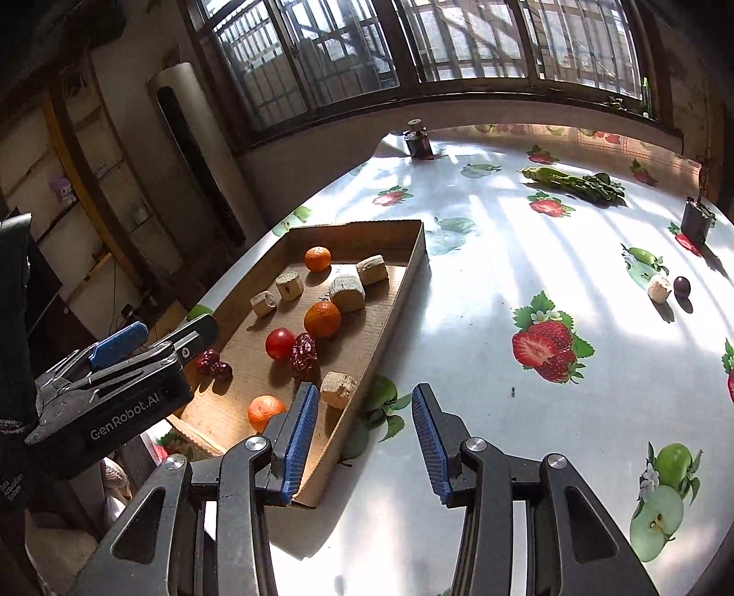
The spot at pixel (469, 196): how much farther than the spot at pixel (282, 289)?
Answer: approx. 0.080 meters
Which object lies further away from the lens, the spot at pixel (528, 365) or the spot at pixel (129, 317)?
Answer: the spot at pixel (129, 317)
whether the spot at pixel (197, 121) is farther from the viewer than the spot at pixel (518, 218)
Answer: yes
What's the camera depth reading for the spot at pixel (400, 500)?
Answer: approx. 0.152 meters
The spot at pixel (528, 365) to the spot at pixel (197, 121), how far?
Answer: approx. 2.065 meters
